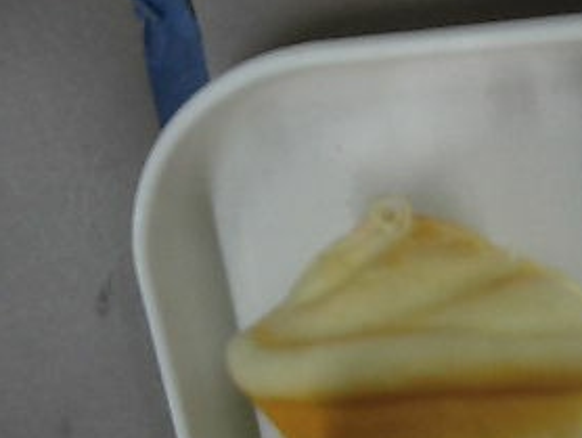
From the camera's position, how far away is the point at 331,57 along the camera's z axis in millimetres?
143

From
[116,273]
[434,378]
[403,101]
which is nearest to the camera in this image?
[434,378]

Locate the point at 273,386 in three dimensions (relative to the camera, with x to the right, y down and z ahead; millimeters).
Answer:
(-2, 23, 135)

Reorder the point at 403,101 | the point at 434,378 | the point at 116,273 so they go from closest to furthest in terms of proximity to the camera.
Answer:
1. the point at 434,378
2. the point at 403,101
3. the point at 116,273

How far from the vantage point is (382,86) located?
15.2cm

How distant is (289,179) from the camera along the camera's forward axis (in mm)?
161

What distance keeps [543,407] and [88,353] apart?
9.0 centimetres

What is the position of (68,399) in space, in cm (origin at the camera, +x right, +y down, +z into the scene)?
(-4.2, 3.4, 19.0)

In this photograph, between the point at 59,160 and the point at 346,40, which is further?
the point at 59,160

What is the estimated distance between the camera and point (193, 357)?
0.17 meters

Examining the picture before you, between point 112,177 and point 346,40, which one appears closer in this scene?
point 346,40

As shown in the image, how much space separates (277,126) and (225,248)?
0.078 ft

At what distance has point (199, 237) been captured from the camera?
0.17m

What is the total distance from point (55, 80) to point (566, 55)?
0.272 ft

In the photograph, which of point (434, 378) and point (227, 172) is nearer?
point (434, 378)

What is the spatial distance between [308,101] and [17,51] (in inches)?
1.93

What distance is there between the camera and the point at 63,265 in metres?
0.18

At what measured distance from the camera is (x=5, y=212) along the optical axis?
176 millimetres

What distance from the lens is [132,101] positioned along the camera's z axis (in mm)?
164

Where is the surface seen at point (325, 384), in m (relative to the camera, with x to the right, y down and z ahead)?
(0.005, 0.022, 0.132)

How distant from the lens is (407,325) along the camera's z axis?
134 millimetres

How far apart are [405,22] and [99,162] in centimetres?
5.7

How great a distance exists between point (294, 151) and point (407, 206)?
21 millimetres
